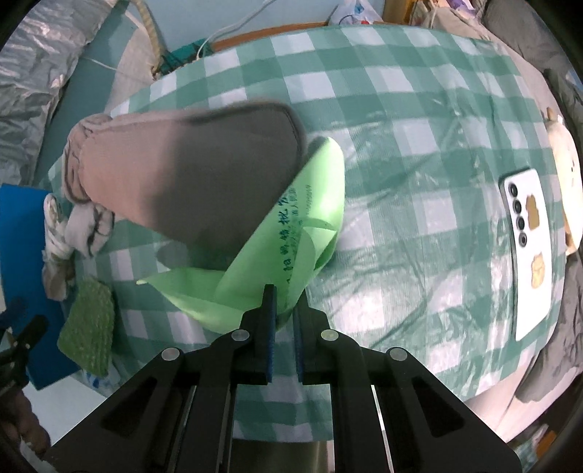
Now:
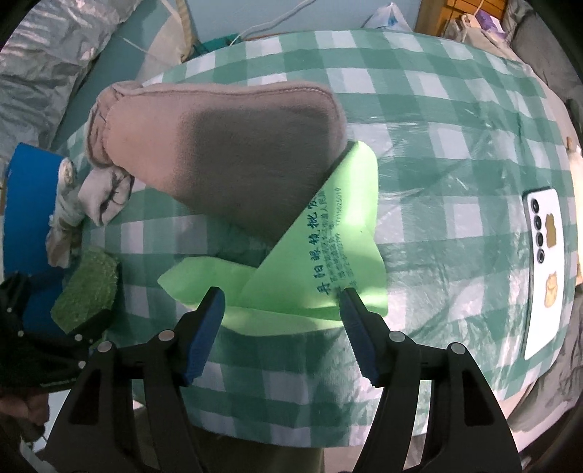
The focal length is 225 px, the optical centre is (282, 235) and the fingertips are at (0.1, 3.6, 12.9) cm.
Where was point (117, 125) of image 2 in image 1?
[90, 163]
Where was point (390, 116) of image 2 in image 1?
[351, 120]
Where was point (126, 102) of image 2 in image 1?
[95, 138]
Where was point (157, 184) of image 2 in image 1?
[134, 217]
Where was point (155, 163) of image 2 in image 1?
[130, 197]
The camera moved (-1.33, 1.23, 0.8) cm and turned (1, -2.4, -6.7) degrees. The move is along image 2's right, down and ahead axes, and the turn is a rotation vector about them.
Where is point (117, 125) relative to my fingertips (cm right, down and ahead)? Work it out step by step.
In image 1: (90, 163)
Lens distortion: too large to triangulate
Depth ≈ 11.9 cm
Right of the camera ≈ -12.3 cm
Down from the camera ≈ -8.2 cm
From the fingertips = (right, down, depth) - fingertips = (-12.3, -8.2, 11.9) - (0.1, 3.6, 12.9) = (-12.4, -11.8, -1.0) cm
Is that point where the fingertips would close? no
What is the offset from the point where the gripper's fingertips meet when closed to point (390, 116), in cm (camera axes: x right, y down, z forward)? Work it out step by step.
In image 1: (351, 120)
Lens distortion: too large to triangulate
Depth ≈ 13.7 cm
Right of the camera ≈ 8.1 cm
Down from the camera ≈ -8.9 cm
From the fingertips = (right, down, depth) - fingertips = (8.1, -8.9, 13.7) - (0.1, 3.6, 12.9) = (8.0, -12.5, 0.8) cm
Is that point where the fingertips would close? no
